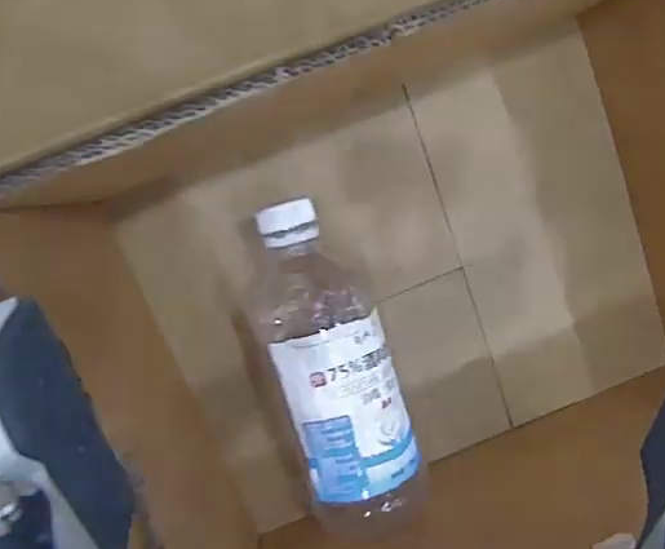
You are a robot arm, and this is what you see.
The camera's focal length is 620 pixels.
**Question:** In terms of distance to the camera, which is greater: pixel 335,414 or pixel 40,503?
**Answer:** pixel 335,414

**Question:** how far away is pixel 585,36 from the camera in this shot
I need it in cm. Digits only.
**Answer:** 35.1

**Question:** Given pixel 26,1 and pixel 502,225, return the one closer to the camera.
**Answer:** pixel 26,1

**Question:** the depth at pixel 358,151? I need it in cm. Digits only.
**Answer:** 35.1

**Question:** How far does the camera sit from pixel 235,466? I need it in cm. Digits only.
**Answer:** 37.2

**Question:** How far apart are pixel 40,503 and pixel 235,466 in real space, point to point? I need it in cm. Digits only.
**Answer:** 30.1

**Question:** Compute the norm of the vector from pixel 26,1 to pixel 502,225. I need it in cm. Digits only.
**Answer:** 28.5

